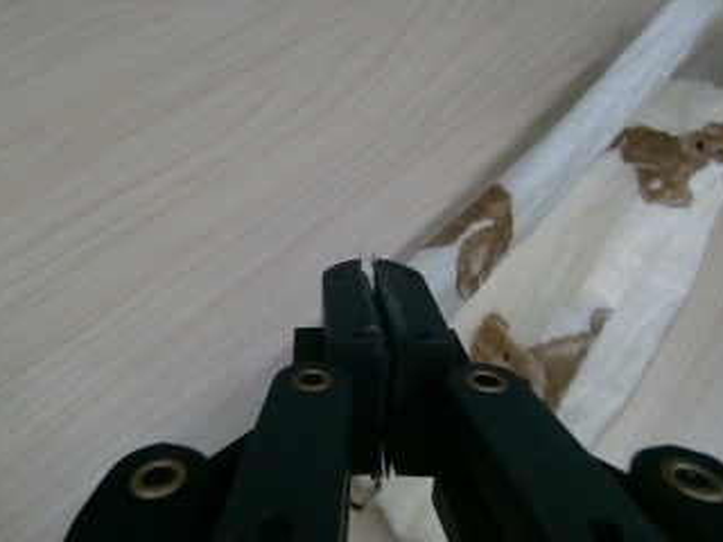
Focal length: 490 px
So how far away from us is pixel column 145, row 333 in this picture, in centimetres?
18.6
Depth estimate for pixel column 224, row 186, please. (in centimetres)
23.2
Pixel column 218, row 258 and pixel column 145, row 333: distance, in centimetres?
4.4
Depth check: which is nearer the camera, pixel column 611, row 44 or pixel column 218, row 258?
pixel column 218, row 258
Out of pixel column 527, row 77 and pixel column 491, row 337, which is closer in?
pixel column 491, row 337
